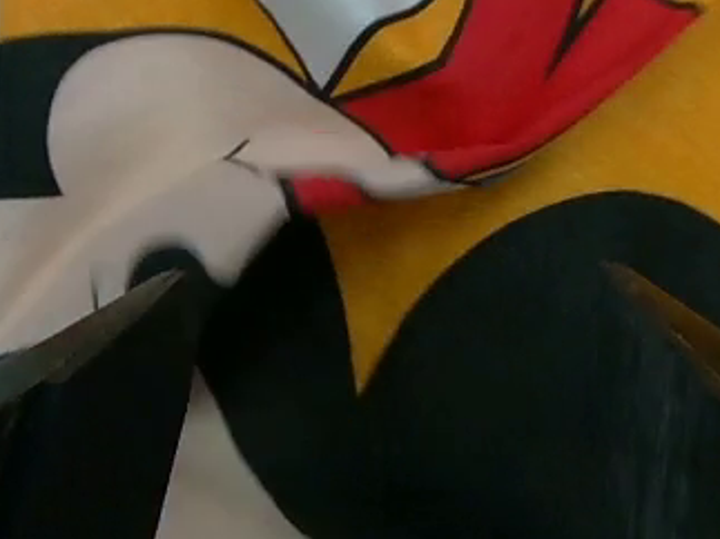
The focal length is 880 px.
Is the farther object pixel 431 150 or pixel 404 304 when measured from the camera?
pixel 404 304

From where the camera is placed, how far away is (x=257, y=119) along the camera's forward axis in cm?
20.8

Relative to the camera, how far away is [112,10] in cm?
21.3

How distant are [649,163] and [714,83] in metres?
0.025

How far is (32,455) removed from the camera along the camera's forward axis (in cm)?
9.5

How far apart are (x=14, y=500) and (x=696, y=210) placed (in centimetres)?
16.5

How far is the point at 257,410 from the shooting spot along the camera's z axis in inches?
8.64

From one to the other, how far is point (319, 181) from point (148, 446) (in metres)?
0.082

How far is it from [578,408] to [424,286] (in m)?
0.046

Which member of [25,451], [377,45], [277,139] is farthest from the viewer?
[277,139]

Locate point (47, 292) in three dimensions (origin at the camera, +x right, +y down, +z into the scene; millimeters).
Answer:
(-74, 5, 216)

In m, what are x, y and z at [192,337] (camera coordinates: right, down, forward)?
(-0.029, 0.011, 0.156)

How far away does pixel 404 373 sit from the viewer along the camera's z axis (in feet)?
0.707

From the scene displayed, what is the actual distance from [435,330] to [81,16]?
0.115m

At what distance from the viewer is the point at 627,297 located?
0.424 ft

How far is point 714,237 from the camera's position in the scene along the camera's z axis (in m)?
0.204

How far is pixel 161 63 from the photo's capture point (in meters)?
0.212

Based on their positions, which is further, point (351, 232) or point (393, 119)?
point (351, 232)

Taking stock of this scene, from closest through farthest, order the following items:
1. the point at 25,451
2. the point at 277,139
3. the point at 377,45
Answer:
the point at 25,451
the point at 377,45
the point at 277,139

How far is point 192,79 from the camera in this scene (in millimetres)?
211

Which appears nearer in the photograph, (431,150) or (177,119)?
(431,150)

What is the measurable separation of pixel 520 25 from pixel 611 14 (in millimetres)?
20

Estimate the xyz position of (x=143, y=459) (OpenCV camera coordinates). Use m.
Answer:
(-0.030, 0.026, 0.130)
